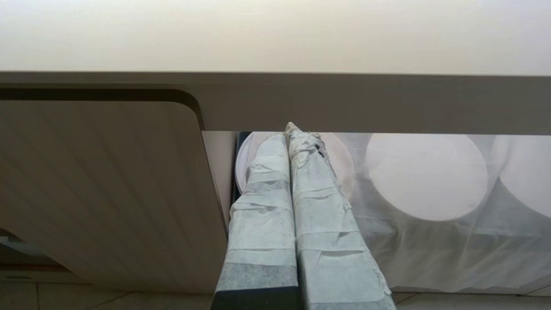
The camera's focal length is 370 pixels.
Estimate how far from the lens the closed ribbed door at pixel (62, 184) is.
(1) 27.9 centimetres
(2) 144.4 centimetres
(3) 48.3 centimetres
(4) 83.5 centimetres
(3) 48.3 centimetres
the camera and point (166, 19) more than 20 centimetres apart?
(1) Yes
(2) No
(1) Yes
What distance separates point (135, 80) from the camera?
(1) 48.4 centimetres
(2) 31.7 centimetres
(2) 31.7 centimetres
What's the range from the camera to point (153, 15)?
(1) 24.7 centimetres
(2) 17.4 centimetres
(3) 49.7 centimetres
(4) 35.0 centimetres
(4) 35.0 centimetres
Depth check: which is nearer the camera, point (67, 98) or point (103, 216)?
(1) point (67, 98)
(2) point (103, 216)
(1) point (67, 98)
How far is point (166, 19) away from point (103, 216)?
(1) 73.2 centimetres
(2) 36.8 centimetres
(2) 36.8 centimetres
what depth is point (538, 10) at
(1) 74.2 centimetres
(2) 9.2 centimetres
(3) 18.4 centimetres
(4) 36.9 centimetres
(4) 36.9 centimetres
